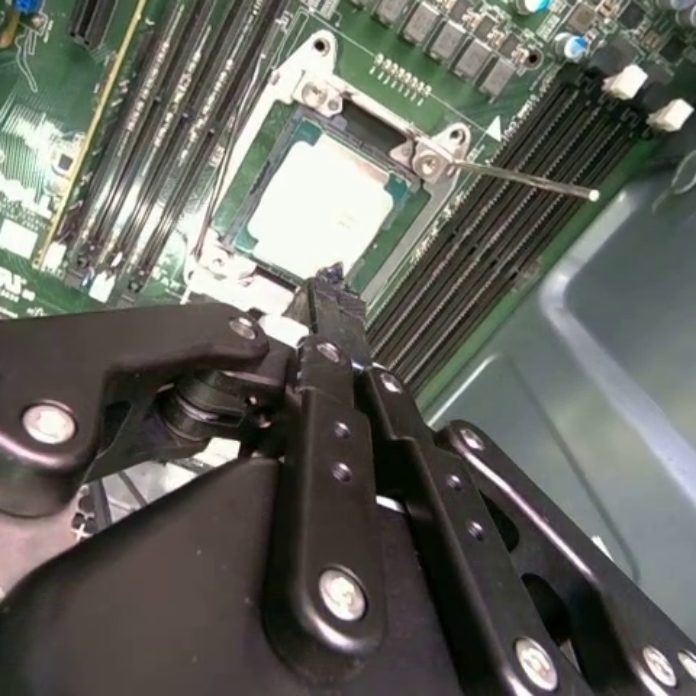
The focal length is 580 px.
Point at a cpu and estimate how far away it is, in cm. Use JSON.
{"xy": [321, 203], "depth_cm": 20.4}
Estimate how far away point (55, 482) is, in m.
0.068
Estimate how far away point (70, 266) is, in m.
0.210
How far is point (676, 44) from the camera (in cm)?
18.4
